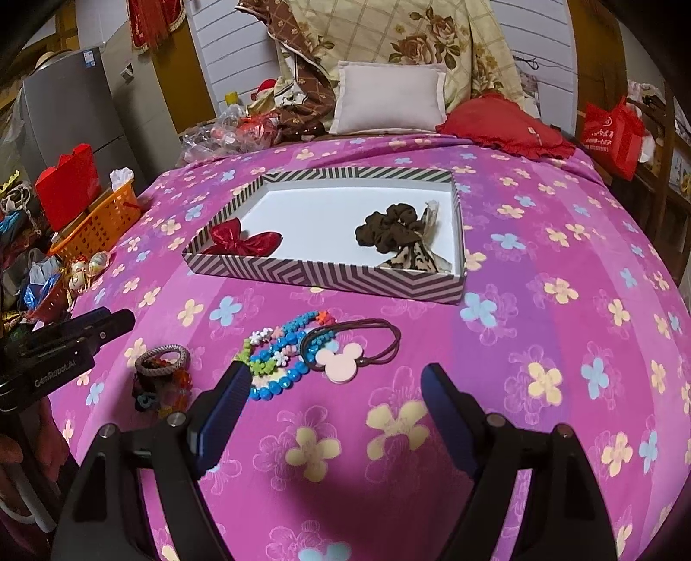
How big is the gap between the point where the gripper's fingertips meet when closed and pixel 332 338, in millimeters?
91

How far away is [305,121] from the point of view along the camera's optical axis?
0.783 metres

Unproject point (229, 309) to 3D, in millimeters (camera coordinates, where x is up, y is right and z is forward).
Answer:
(-15, -111, 267)

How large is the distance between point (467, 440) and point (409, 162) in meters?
0.508

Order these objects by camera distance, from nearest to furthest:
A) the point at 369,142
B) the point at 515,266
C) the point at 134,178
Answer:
the point at 515,266 < the point at 369,142 < the point at 134,178

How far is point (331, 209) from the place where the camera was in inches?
14.30

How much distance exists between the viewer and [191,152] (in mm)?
793

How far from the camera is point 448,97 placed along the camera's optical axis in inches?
27.37

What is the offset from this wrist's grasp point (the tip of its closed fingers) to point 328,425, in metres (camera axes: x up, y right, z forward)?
(-0.055, -0.005, 0.041)

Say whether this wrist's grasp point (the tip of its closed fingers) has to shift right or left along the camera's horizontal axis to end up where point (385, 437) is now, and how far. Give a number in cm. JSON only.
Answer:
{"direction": "right", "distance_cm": 3.4}

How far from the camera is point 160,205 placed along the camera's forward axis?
0.602 metres

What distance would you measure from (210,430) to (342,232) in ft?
0.931

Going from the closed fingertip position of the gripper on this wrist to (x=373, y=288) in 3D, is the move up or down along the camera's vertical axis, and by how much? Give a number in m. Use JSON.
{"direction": "up", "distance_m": 0.042}

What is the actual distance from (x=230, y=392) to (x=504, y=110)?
862mm

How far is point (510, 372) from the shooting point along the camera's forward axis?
6.49 inches

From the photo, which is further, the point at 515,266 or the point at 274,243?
the point at 274,243

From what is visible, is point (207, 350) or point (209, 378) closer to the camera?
point (209, 378)

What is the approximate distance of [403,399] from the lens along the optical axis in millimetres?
173

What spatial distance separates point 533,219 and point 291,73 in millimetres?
1030

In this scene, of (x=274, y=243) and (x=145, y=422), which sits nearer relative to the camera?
(x=145, y=422)

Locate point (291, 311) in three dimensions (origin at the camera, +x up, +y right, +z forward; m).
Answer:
(-0.015, -0.040, 0.249)

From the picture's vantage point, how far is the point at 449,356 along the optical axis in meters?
0.188

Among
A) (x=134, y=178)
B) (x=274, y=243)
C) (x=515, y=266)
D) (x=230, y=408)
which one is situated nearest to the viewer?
(x=230, y=408)

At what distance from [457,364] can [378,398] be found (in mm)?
66

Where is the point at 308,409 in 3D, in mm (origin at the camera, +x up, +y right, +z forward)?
(-84, -18, 181)

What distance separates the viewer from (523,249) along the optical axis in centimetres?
24.9

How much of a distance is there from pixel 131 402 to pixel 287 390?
0.181 metres
